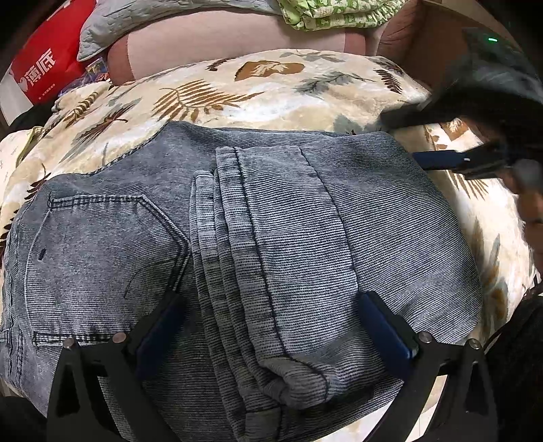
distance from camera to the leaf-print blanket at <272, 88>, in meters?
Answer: It's 0.24 m away.
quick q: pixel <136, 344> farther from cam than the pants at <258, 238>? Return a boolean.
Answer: false
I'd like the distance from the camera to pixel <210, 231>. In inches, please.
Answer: Estimated at 4 in.
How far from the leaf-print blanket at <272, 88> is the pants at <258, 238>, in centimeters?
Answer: Best guess: 24 cm.
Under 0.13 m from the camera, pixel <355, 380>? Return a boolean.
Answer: true
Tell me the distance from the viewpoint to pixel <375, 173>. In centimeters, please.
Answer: 14 cm or so.
